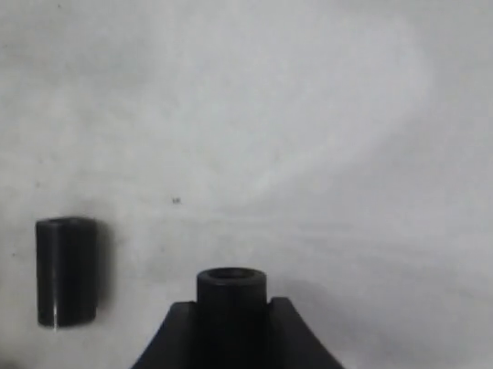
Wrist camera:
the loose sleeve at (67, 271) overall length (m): 0.040
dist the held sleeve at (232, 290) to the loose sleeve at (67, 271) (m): 0.086
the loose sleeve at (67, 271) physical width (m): 0.023
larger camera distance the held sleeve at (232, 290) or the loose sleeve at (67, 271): loose sleeve
